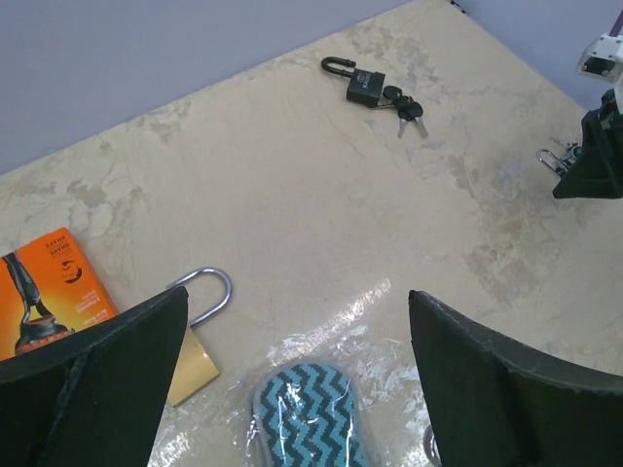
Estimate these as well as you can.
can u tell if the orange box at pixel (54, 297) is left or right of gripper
left

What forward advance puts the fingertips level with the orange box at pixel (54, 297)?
11.8 cm

